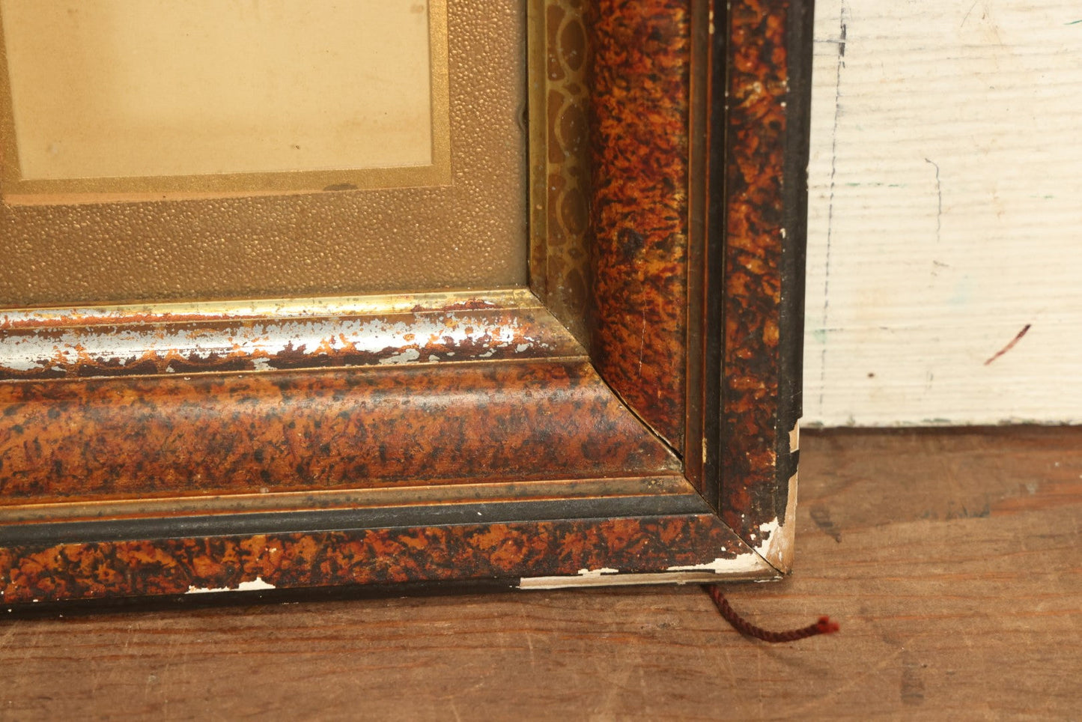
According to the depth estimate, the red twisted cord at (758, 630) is 37.0cm from the camera.
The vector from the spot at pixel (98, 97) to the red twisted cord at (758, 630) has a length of 21.8cm.
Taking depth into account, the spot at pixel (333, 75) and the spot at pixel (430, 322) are 7.0cm apart.
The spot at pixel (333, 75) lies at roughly 39.0cm from the camera.
